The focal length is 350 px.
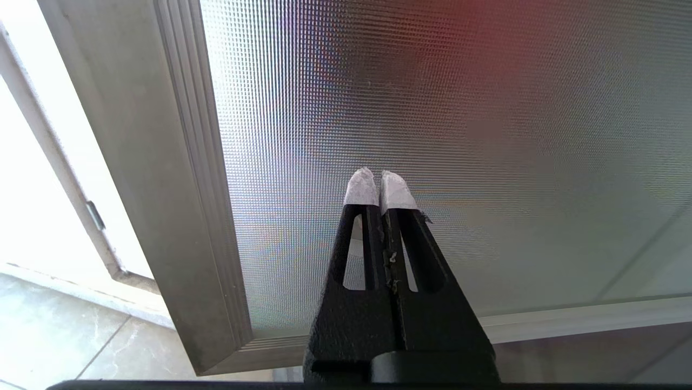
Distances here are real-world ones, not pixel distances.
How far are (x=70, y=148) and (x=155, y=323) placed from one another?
25.82 inches

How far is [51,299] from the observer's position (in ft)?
3.979

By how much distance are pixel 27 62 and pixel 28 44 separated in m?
0.046

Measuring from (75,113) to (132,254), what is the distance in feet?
1.523

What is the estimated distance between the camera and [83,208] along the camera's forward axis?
3.067ft

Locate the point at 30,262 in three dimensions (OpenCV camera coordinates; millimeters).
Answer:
(-1086, 230, 1188)

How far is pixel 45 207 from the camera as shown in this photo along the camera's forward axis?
3.115ft

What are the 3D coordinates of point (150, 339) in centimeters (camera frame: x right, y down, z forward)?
(-64.8, 47.4, 114.3)

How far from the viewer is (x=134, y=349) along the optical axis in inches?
43.99

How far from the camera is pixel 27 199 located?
94.9 centimetres

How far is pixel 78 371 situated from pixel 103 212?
1.706 ft

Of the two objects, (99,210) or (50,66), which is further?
(99,210)

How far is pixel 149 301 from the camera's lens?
112.3 cm

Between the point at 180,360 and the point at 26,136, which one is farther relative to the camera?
the point at 180,360

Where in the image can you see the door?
[432,109]

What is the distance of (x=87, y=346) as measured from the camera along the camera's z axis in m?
1.107

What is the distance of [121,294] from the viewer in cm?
115.0
